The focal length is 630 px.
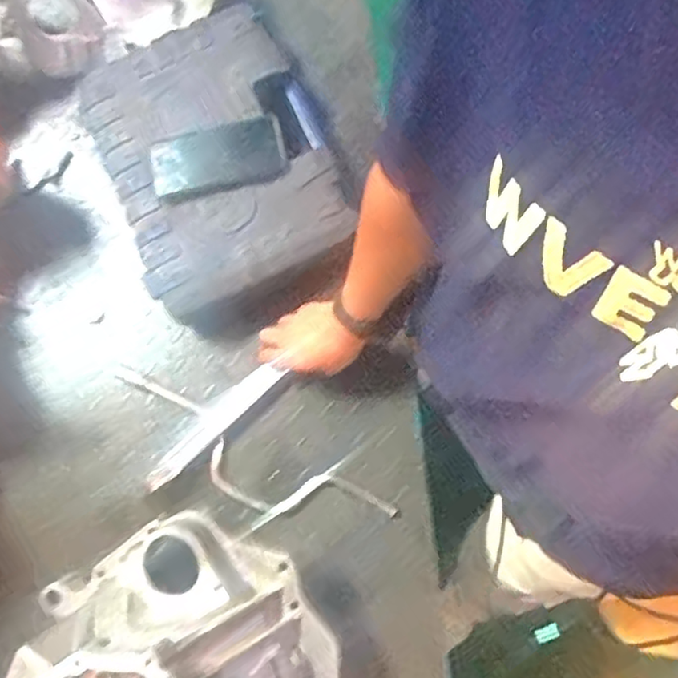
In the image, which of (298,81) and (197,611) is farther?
(298,81)

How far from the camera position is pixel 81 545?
77.9 centimetres

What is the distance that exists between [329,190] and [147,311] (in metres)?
0.296

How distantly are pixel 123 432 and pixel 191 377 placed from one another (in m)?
0.109

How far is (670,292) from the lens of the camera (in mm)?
278

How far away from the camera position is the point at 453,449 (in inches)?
30.51

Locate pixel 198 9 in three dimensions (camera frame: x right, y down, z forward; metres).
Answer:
(-0.186, -0.437, 0.841)

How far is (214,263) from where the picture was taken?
2.493ft

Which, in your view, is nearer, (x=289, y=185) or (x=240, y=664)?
(x=240, y=664)

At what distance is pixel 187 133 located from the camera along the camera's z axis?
0.776 meters

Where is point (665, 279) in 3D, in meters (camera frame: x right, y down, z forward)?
(0.142, -0.026, 0.275)

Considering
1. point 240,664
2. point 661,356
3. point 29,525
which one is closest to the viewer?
point 661,356

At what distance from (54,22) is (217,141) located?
0.302 m

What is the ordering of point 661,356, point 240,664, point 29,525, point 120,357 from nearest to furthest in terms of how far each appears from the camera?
point 661,356 → point 240,664 → point 29,525 → point 120,357

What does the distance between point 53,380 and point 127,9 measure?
488 mm

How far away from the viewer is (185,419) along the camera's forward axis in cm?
80.2

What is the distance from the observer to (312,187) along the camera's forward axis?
0.758 m

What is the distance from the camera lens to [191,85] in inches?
30.85

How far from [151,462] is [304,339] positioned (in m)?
0.253

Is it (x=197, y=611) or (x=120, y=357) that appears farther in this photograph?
(x=120, y=357)

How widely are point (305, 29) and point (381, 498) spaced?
0.615 m

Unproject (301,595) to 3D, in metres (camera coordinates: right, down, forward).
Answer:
(-0.040, 0.274, 0.680)

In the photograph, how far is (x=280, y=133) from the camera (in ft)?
2.556
